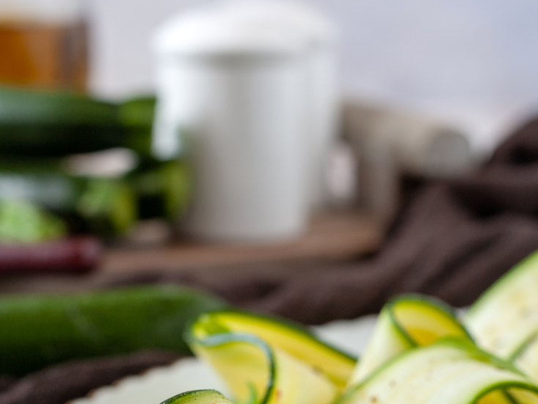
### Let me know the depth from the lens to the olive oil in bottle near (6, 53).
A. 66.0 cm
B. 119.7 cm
A. 66.0 cm

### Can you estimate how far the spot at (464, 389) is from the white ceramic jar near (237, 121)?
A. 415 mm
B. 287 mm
B. 287 mm

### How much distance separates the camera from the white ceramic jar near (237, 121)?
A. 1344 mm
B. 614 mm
B. 614 mm

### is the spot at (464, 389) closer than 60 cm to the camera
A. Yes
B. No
A. Yes

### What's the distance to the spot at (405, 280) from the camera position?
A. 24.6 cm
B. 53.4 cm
B. 53.4 cm

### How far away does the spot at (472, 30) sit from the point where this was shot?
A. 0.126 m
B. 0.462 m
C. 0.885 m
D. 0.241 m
C. 0.885 m

